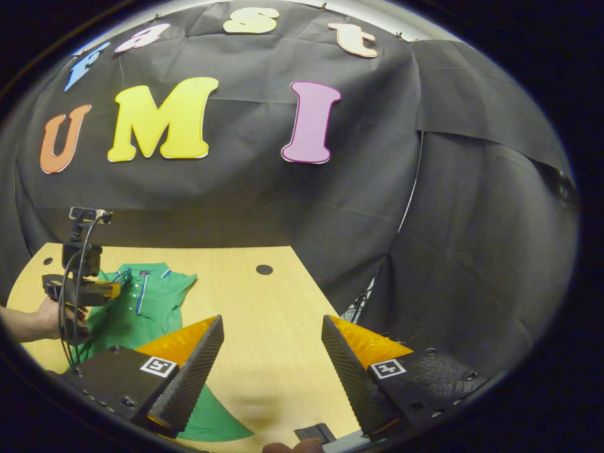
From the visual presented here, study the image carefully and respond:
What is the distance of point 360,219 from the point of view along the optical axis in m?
0.712

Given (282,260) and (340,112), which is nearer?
(340,112)

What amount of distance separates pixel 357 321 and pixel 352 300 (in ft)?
0.581

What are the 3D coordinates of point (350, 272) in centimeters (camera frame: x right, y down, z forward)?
(20.1, 21.0, 79.6)

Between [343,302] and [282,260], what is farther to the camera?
[343,302]

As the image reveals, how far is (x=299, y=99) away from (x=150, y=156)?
47.4 cm

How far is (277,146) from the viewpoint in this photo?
0.538 meters

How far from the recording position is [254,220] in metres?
0.651

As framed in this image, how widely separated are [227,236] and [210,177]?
0.793 ft

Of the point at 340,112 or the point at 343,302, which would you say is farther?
the point at 343,302

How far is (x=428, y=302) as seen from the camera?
552 mm

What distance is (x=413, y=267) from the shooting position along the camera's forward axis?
651mm

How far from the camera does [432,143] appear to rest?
21.48 inches

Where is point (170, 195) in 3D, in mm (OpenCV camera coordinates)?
(-378, -107, 489)

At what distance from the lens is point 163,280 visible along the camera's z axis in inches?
17.08

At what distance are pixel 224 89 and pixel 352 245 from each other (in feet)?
2.422

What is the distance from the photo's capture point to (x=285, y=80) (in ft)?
1.535
